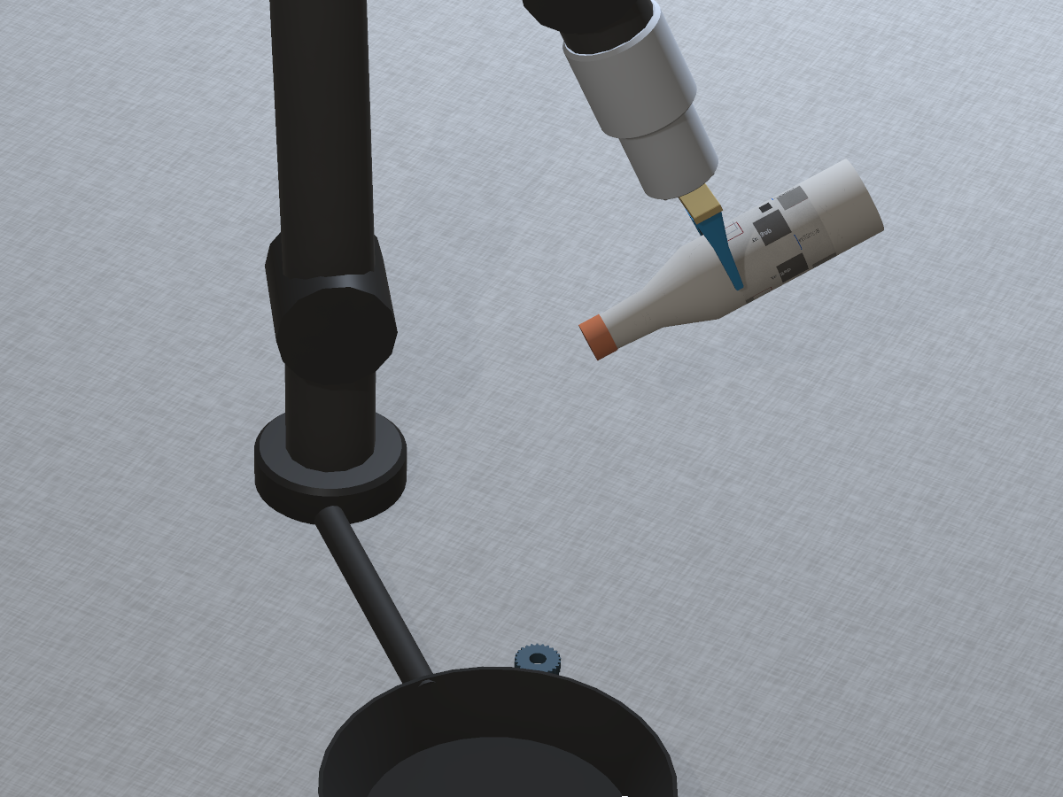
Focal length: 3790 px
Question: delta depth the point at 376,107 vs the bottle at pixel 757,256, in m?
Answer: 0.52 m

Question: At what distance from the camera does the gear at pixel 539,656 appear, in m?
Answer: 2.69 m

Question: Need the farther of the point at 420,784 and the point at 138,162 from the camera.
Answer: the point at 138,162

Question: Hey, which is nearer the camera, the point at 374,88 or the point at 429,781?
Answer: the point at 429,781

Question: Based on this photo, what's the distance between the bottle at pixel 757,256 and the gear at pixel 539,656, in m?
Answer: 0.34 m

